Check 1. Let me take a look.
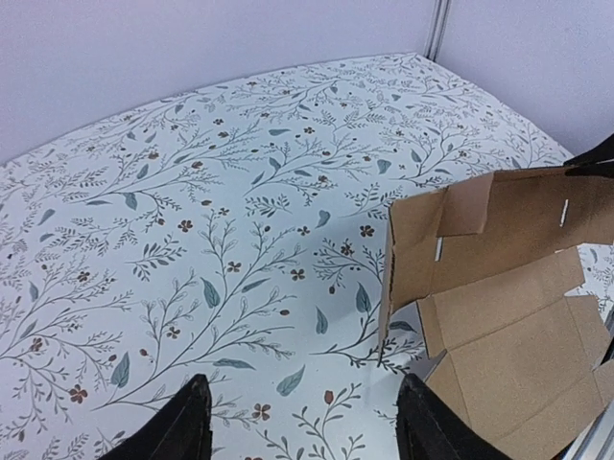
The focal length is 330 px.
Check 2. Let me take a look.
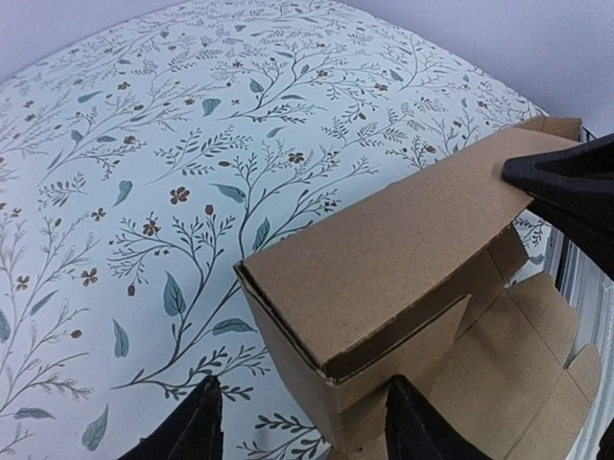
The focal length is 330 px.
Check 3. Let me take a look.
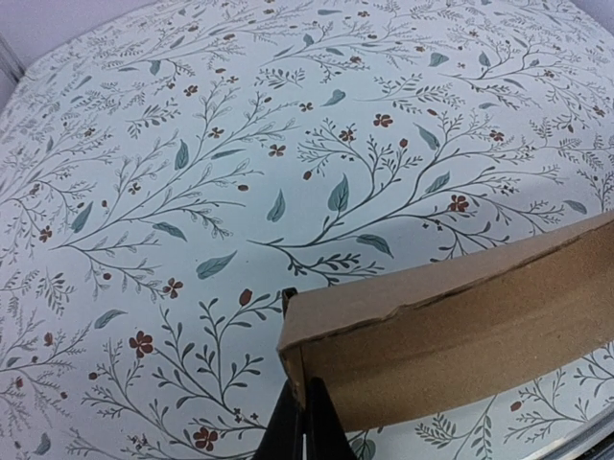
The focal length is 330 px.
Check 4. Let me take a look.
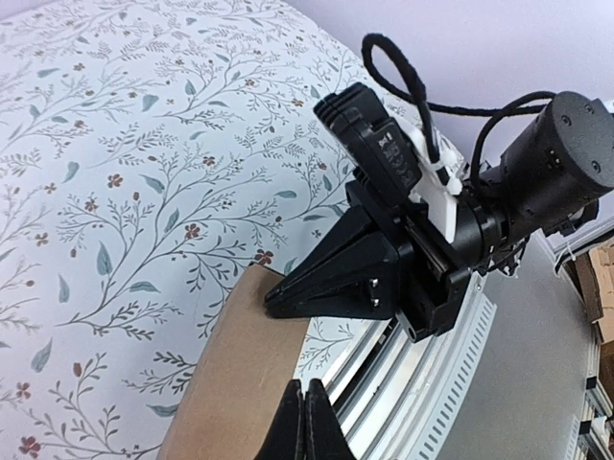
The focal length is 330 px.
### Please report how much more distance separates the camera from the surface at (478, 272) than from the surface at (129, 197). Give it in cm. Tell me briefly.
15.4 cm behind.

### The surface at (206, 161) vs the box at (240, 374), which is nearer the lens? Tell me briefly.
The closer one is the box at (240, 374).

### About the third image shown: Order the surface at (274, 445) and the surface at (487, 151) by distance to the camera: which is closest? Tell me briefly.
the surface at (274, 445)

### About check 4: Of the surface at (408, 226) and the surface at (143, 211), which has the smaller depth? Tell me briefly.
The surface at (408, 226) is in front.

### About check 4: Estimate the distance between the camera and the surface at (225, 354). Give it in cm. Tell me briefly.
About 17.5 cm from the camera.

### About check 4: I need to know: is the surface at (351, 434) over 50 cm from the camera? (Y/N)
N

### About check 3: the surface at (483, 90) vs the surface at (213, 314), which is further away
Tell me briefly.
It would be the surface at (483, 90).

